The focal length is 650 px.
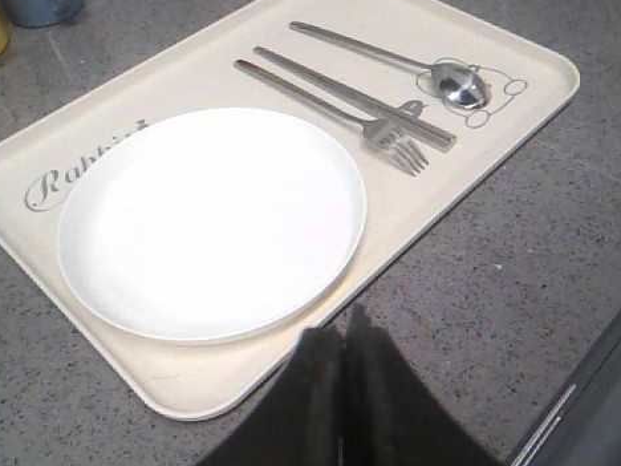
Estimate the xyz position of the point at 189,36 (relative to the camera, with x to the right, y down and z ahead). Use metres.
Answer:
(-0.102, -0.165, 0.555)

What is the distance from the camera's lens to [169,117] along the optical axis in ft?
1.590

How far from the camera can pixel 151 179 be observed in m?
0.436

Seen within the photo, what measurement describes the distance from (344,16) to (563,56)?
0.184m

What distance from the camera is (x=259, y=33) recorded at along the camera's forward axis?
21.46 inches

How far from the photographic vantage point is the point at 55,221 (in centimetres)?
42.6

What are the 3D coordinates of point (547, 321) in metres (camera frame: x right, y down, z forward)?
(0.129, 0.049, 0.350)

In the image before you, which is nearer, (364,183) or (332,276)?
(332,276)

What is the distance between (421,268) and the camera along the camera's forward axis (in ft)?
1.245

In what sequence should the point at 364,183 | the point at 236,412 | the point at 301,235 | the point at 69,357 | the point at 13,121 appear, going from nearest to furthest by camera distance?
the point at 236,412 < the point at 69,357 < the point at 301,235 < the point at 364,183 < the point at 13,121

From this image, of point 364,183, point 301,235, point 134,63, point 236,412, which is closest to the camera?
point 236,412

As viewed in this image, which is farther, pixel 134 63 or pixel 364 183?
pixel 134 63

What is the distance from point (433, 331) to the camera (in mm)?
352

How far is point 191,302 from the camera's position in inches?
14.64

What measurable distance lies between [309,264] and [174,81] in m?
0.217

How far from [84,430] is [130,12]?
1.272ft

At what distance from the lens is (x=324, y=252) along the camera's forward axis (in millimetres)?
383

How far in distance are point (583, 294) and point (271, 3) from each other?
0.362 meters

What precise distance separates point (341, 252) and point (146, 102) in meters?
0.214

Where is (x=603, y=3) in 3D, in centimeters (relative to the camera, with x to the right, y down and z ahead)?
(24.5, -19.2, 53.5)

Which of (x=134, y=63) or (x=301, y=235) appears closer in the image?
(x=301, y=235)

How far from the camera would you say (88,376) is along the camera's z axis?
0.354 m

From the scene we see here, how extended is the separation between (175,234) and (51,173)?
0.113 m
